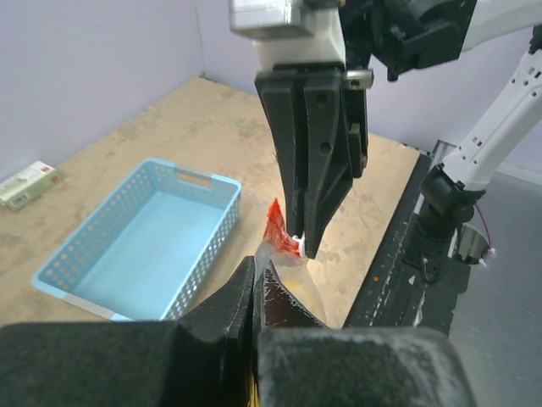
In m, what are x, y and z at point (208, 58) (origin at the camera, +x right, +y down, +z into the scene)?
(-0.208, -0.460, 1.024)

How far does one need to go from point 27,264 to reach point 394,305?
0.632 meters

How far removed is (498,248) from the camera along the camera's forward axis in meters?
0.607

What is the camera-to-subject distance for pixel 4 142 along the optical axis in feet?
2.095

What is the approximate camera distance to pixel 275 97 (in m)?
0.216

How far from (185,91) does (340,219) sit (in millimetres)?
616

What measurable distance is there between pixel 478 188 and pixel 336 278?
0.265 meters

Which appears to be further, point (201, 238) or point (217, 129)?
point (217, 129)

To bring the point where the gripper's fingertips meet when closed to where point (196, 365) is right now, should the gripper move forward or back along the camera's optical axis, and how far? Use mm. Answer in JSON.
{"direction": "back", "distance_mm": 105}

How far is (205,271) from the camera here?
54.3 cm

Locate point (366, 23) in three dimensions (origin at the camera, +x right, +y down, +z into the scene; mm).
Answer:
(76, -153, 273)

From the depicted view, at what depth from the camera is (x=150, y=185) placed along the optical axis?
2.167 feet

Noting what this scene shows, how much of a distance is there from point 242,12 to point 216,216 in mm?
497

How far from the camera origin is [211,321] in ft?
0.250

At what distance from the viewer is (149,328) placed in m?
0.033

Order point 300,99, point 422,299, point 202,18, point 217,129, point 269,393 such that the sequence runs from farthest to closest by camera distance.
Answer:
point 202,18, point 217,129, point 422,299, point 300,99, point 269,393

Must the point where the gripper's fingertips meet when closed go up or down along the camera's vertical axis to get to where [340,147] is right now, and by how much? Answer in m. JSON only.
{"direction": "up", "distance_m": 0.068}

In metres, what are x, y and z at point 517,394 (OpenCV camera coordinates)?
(0.332, 0.258, 0.449)

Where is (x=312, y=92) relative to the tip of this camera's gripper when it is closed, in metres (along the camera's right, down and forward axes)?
(0.032, -0.095, 0.057)

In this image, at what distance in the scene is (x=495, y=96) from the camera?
68.8 centimetres

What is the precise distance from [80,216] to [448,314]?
0.689m

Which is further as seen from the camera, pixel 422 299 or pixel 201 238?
pixel 201 238

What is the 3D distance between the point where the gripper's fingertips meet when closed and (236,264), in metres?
0.443

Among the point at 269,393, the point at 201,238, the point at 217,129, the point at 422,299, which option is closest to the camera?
the point at 269,393

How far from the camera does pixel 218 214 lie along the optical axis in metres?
0.653

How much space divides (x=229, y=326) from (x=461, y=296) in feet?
1.906
